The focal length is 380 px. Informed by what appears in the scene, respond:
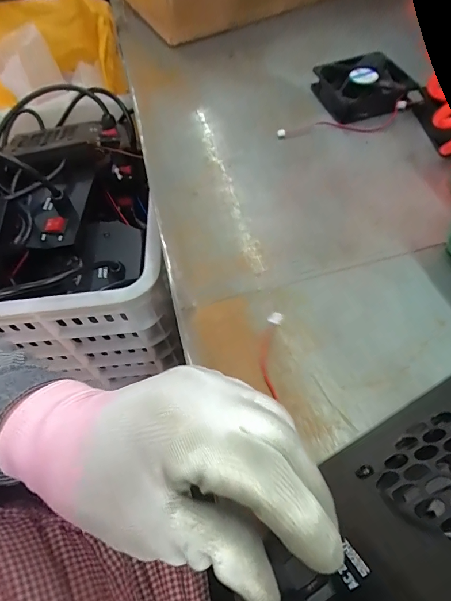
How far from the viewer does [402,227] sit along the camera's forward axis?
0.337m

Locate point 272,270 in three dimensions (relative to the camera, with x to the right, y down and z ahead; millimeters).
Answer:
(41, -26, 325)

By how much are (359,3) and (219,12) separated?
0.690ft

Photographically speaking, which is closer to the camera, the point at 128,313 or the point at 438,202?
the point at 438,202

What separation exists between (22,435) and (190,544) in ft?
0.307

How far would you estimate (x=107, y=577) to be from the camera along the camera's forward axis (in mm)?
276

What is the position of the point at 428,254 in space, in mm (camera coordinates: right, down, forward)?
(173, -39, 320)

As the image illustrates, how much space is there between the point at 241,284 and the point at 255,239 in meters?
0.053

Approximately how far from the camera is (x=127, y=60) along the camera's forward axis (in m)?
0.592

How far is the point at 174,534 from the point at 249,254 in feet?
0.780

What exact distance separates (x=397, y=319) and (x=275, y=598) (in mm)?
210

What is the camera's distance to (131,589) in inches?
10.91

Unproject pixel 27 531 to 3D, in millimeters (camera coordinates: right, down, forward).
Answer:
(-139, 163, 264)

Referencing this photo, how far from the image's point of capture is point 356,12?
55.7cm

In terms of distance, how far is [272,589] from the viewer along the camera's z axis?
0.142 m

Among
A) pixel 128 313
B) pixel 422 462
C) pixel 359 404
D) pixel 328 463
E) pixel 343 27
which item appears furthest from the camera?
pixel 343 27

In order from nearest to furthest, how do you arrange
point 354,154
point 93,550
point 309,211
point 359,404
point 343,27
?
point 359,404 < point 93,550 < point 309,211 < point 354,154 < point 343,27

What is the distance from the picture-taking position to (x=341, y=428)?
0.801 feet

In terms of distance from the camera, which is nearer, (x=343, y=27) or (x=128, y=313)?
(x=128, y=313)

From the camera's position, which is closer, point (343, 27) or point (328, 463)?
point (328, 463)

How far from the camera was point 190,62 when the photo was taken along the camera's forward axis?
22.05 inches

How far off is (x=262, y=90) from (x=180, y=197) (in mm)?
270

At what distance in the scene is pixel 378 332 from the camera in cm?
28.5
